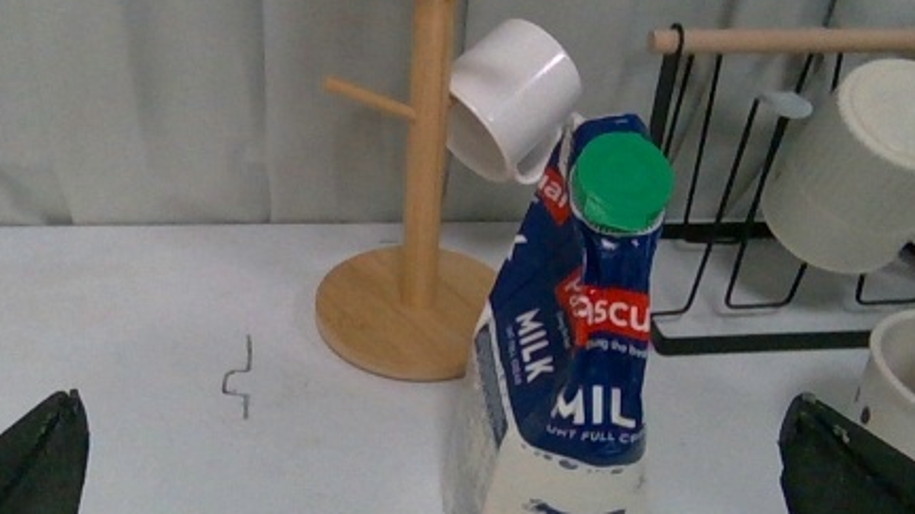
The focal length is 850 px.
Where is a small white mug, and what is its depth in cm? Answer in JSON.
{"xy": [513, 83], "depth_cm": 44.6}
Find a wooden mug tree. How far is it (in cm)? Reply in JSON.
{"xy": [399, 305], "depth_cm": 51.6}
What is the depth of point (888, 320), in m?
0.38
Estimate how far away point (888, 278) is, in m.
0.55
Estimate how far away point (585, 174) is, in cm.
25.9
